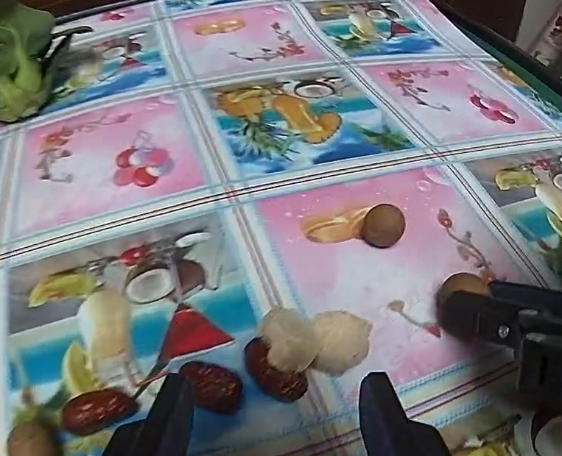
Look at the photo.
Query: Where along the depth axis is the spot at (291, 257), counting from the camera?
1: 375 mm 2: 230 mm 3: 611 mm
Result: 2
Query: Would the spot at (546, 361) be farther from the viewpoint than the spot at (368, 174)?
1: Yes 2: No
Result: 2
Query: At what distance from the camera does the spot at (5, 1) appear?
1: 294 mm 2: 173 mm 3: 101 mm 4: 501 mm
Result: 1
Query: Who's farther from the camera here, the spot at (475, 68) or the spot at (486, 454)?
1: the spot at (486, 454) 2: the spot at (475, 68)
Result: 2
